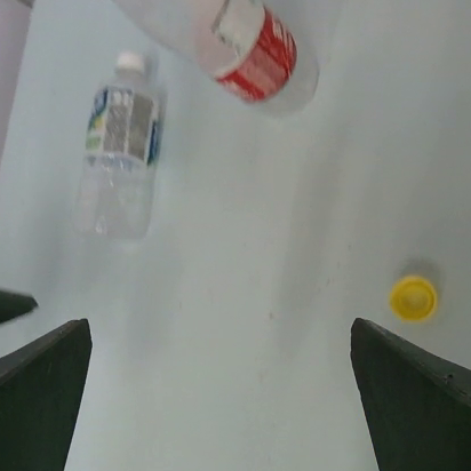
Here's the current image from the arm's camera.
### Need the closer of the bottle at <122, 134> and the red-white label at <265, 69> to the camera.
the red-white label

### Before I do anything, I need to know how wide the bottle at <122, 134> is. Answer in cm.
roughly 7.4 cm

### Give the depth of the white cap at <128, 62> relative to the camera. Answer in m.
roughly 0.478 m

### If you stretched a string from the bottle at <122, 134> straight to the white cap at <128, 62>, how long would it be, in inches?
roughly 3.6 in

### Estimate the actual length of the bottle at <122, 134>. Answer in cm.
roughly 20.3 cm

